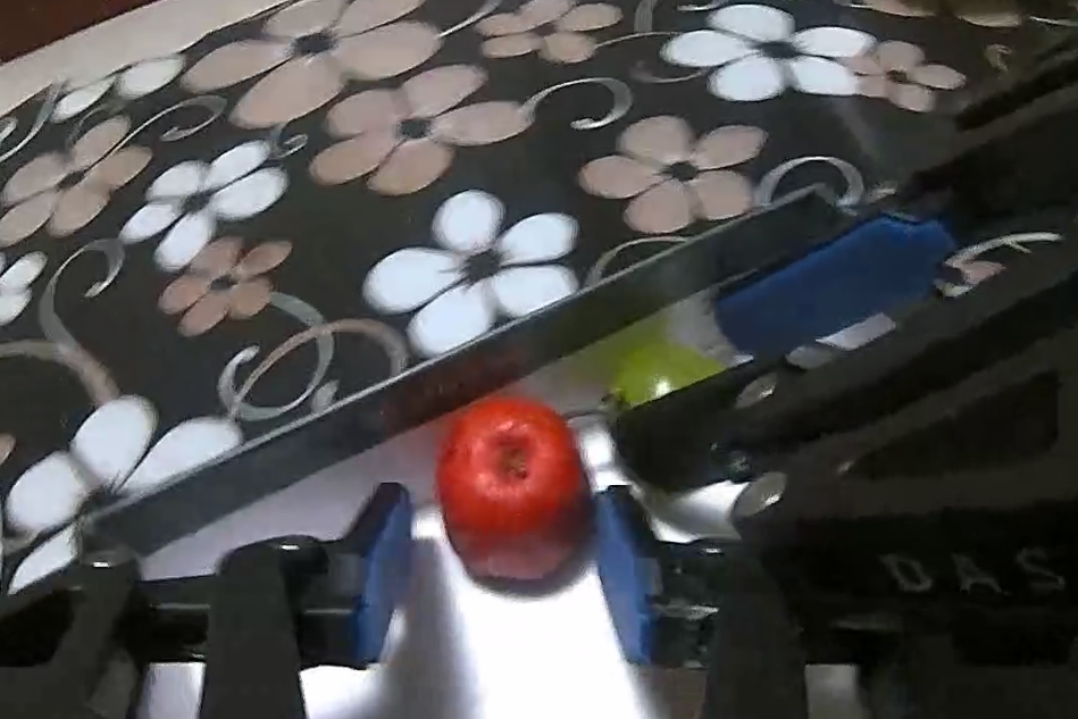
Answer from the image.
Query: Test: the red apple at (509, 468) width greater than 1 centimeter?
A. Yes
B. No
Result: A. Yes
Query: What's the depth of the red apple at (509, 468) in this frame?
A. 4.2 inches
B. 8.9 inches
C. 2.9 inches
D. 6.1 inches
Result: D. 6.1 inches
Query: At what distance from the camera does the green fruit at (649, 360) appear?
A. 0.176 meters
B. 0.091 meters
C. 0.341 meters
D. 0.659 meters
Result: A. 0.176 meters
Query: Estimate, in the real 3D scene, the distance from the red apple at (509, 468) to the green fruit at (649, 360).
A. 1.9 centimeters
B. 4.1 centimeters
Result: B. 4.1 centimeters
